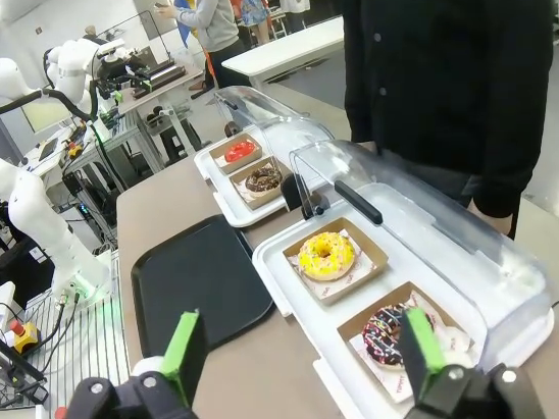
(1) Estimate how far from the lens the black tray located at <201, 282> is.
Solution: 72.0 centimetres
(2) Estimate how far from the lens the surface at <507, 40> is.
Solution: 34.7 centimetres
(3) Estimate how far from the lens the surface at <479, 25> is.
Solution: 36.3 centimetres
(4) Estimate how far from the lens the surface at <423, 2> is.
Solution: 39.7 centimetres
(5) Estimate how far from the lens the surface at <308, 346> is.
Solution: 50.9 centimetres
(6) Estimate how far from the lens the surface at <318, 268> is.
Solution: 57.4 centimetres
